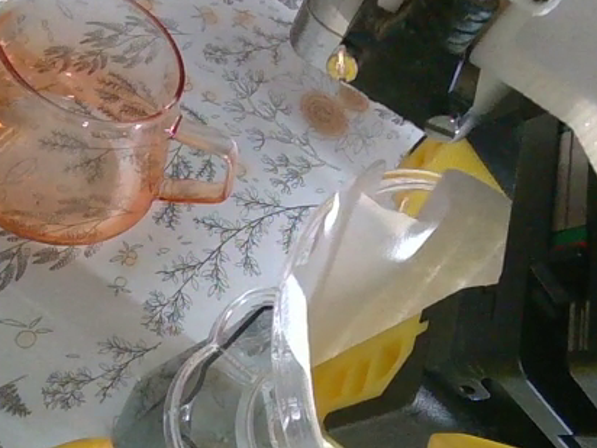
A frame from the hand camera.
Is the camera closer to point 249,181 than to point 73,22? Return a boolean.
false
Where along the depth axis is point 525,274, counting from the camera? Measure in cm.
The depth is 11.0cm.
Which one is farther, camera-wise: point 149,379 or point 420,276?
Point 149,379 is the more distant one.
How far does point 525,274 sit from point 110,32? Measure in cm.
They're about 22.8cm apart.
Looking at this photo, what's the depth of point 110,32? Measure in cm.
It's about 26.7cm away.
